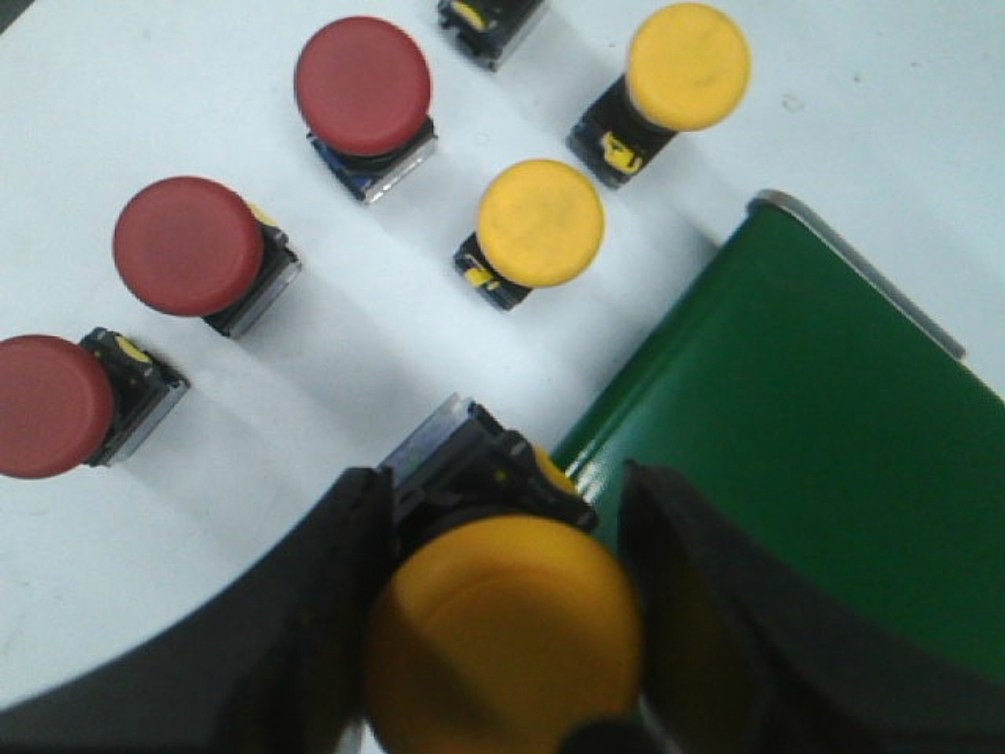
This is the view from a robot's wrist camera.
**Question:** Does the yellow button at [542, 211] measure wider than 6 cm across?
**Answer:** nope

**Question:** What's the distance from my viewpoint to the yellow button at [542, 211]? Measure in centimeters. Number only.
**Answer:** 22.6

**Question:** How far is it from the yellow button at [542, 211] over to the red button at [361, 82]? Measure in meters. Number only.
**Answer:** 0.062

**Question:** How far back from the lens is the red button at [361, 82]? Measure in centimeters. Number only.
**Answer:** 21.7

